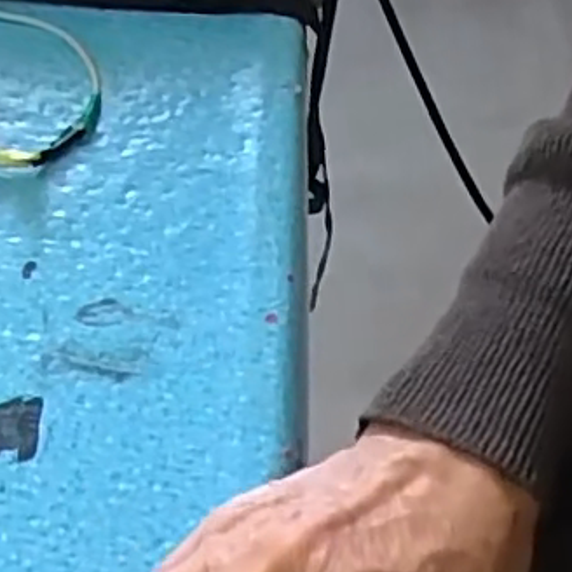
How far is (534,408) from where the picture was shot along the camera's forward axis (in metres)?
0.315

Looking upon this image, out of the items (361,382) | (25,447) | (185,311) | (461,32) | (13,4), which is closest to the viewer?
(25,447)

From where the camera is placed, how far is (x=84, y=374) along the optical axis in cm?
38.9

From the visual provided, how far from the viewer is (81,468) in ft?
1.202

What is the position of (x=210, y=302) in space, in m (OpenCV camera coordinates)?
(-0.031, 0.007, 0.414)

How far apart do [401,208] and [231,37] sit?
2.684 feet

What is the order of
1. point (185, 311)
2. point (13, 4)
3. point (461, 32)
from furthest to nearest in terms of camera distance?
1. point (461, 32)
2. point (13, 4)
3. point (185, 311)

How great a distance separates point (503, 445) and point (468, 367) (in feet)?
0.092

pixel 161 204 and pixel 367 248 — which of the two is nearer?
pixel 161 204

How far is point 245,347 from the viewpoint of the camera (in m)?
0.402

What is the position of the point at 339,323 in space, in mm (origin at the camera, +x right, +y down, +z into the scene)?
(67, 47, 1283)

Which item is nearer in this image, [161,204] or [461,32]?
[161,204]

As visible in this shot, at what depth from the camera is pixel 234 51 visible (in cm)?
50.8

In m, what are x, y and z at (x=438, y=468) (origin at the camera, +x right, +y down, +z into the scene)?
(0.044, 0.053, 0.301)

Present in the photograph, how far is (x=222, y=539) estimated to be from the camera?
283mm

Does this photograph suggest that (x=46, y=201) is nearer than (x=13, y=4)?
Yes

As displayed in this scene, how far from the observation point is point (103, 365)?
0.393 meters

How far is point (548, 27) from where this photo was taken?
1.736 m

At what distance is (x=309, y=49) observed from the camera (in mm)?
534

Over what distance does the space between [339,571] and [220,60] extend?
0.309m

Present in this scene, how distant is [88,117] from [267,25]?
0.116 meters

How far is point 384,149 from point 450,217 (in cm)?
12.5

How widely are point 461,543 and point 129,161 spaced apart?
0.811 ft
